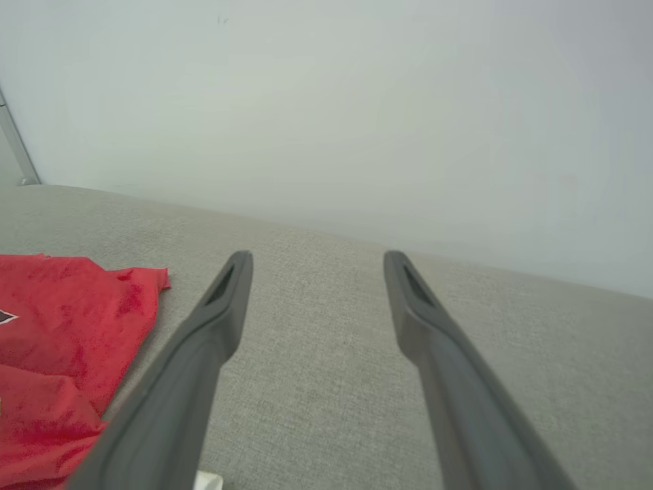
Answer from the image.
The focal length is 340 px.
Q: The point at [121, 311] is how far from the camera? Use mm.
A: 273 millimeters.
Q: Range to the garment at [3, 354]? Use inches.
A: 7.9 inches.
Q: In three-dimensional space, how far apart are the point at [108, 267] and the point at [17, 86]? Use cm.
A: 73.6 centimeters.
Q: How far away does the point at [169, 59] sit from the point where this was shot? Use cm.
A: 58.1 centimeters.
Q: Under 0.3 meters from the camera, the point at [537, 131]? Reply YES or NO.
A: NO.
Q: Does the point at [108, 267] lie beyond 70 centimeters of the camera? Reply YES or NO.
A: NO.
